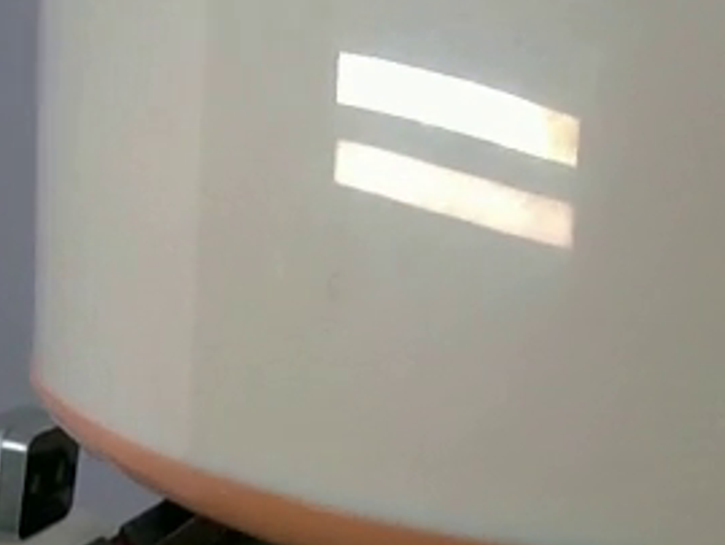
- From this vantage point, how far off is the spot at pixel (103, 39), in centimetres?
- That's 9.2 centimetres.
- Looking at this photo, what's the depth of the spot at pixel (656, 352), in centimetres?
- Somewhere near 5.9 centimetres.
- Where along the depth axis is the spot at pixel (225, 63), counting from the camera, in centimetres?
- Close to 7.7 centimetres.
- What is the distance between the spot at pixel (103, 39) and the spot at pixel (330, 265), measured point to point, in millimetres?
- About 35 millimetres apart.
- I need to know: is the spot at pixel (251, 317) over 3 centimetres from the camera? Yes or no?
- yes
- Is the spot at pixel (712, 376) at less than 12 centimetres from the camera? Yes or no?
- yes
